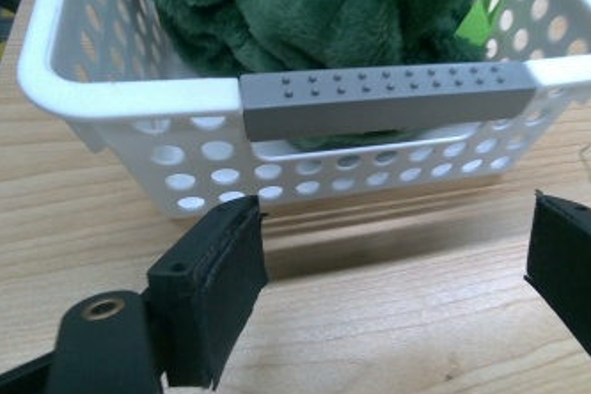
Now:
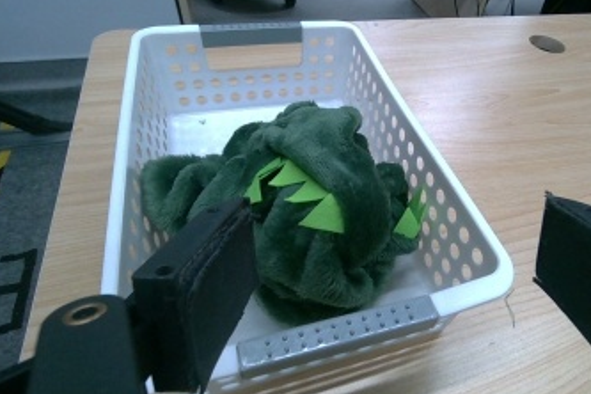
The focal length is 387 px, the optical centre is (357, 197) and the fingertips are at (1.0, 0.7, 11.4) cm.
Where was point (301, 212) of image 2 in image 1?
out of view
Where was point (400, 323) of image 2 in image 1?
[484, 87]
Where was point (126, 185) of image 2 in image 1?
out of view
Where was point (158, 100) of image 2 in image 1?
out of view
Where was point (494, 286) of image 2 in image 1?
out of view
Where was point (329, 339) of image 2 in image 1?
[380, 89]
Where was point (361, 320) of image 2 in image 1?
[426, 74]
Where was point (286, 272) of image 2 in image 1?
[315, 27]
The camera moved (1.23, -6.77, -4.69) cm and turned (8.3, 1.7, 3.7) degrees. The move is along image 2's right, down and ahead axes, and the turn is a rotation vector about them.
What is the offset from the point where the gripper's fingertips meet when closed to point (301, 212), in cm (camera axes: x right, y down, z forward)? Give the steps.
Match in image 1: out of view, so can't triangulate
Depth ≈ 17.1 cm
Right of the camera = (x - centre x) × depth / focal length = (301 - 357) × 17.1 / 387 = -2.5 cm
Down from the camera = (y - centre y) × depth / focal length = (212 - 197) × 17.1 / 387 = 0.7 cm
From the fingertips = (right, down, depth) - fingertips = (-2.5, 0.7, 17.1) - (1.0, 0.7, 11.4) = (-3.5, 0.0, 5.7) cm
Would the fingertips close on that exact spot? no
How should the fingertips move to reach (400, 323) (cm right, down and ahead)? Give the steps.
Match in image 1: (484, 87)
Lens distortion: small
With the camera's turn undone = (484, 87) rotated by (-8.3, -1.7, -3.7) degrees = (462, 139)
Parallax in y = 139 - 323 = -184 px
Pixels from centre = 139 - 197 = -58 px
Depth = (focal length × move down - pixels from centre × move ahead) / parallax = (387 × (-6.77) - (-58) × (-4.69)) / (-184) = (-2619.99 - 272.02) / (-184) = -2892.01 / (-184) = 15.7 cm
Right of the camera = (x - centre x) × depth / focal length = (400 - 357) × 15.7 / 387 = 1.7 cm
Down from the camera = (y - centre y) × depth / focal length = (323 - 197) × 15.7 / 387 = 5.1 cm
From the fingertips = (right, down, depth) - fingertips = (1.7, 5.1, 15.7) - (1.0, 0.7, 11.4) = (0.7, 4.4, 4.3) cm
Would the fingertips close on that exact spot? no
